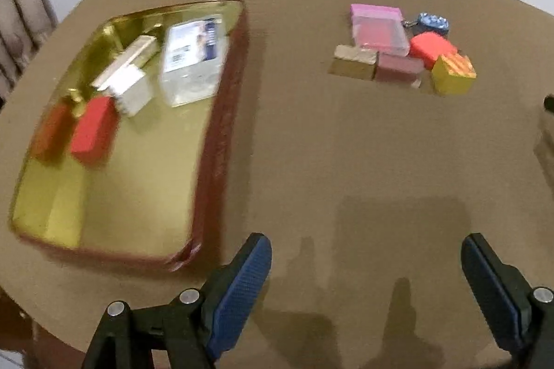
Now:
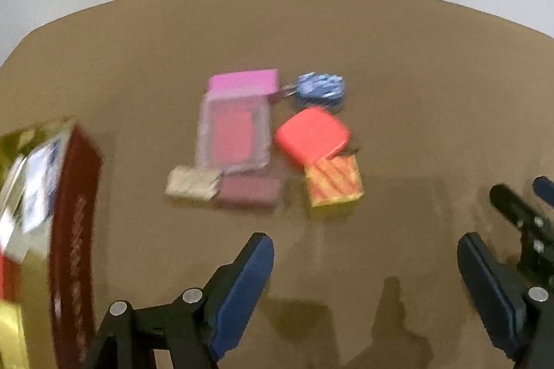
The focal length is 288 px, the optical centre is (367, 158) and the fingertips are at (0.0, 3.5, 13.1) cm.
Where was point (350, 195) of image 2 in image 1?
[469, 74]
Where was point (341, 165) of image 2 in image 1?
[460, 57]
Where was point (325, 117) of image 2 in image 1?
[440, 38]
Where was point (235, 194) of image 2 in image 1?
[389, 65]
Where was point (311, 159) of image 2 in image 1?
[437, 54]
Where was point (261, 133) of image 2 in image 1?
[399, 37]
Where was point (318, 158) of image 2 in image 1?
[443, 53]
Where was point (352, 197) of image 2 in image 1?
[471, 75]
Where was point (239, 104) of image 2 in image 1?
[379, 21]
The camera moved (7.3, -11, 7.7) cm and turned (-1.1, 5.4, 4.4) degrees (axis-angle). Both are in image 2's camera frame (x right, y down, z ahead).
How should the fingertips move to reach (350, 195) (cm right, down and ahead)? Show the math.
In image 1: (469, 74)
Lens distortion: too large to triangulate
Depth by eye ≈ 17.3 cm
Right of the camera = (x - centre x) × depth / focal length = (350 - 367) × 17.3 / 288 = -1.0 cm
Down from the camera = (y - centre y) × depth / focal length = (195 - 158) × 17.3 / 288 = 2.2 cm
Offset = (right, down, depth) - fingertips = (-1.0, 2.2, 17.3) - (0.0, 3.5, 13.1) = (-1.0, -1.3, 4.2) cm
Between the fingers? no
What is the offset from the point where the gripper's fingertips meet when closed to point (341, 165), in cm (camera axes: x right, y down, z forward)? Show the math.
In image 1: (460, 57)
Lens distortion: too large to triangulate
Depth by eye ≈ 18.4 cm
Right of the camera = (x - centre x) × depth / focal length = (341 - 367) × 18.4 / 288 = -1.7 cm
Down from the camera = (y - centre y) × depth / focal length = (165 - 158) × 18.4 / 288 = 0.4 cm
Offset = (right, down, depth) - fingertips = (-1.7, 0.4, 18.4) - (0.0, 3.5, 13.1) = (-1.7, -3.1, 5.3) cm
Between the fingers? no
